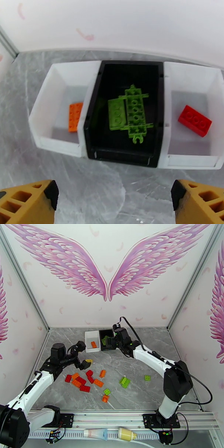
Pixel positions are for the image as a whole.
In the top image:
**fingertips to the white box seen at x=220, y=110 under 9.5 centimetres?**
Nope

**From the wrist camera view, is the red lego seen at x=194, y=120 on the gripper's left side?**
Nope

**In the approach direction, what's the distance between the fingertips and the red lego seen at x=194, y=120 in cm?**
16.8

